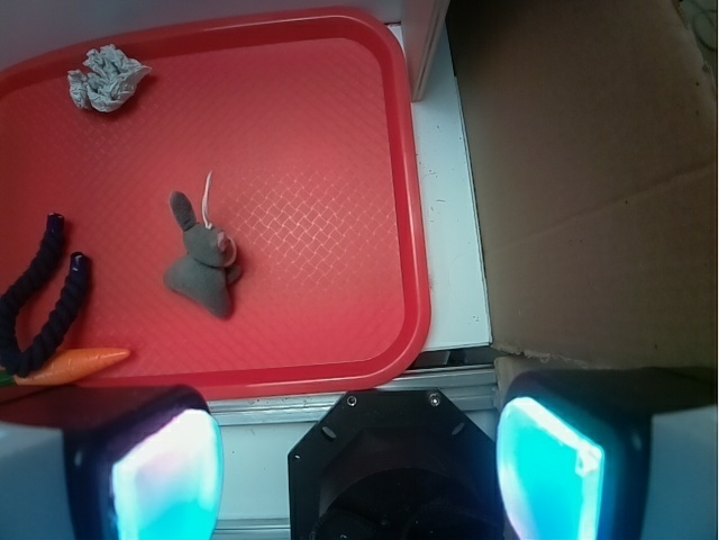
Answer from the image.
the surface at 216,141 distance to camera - 30.5 cm
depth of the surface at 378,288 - 29.3 cm
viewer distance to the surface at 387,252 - 29.6 cm
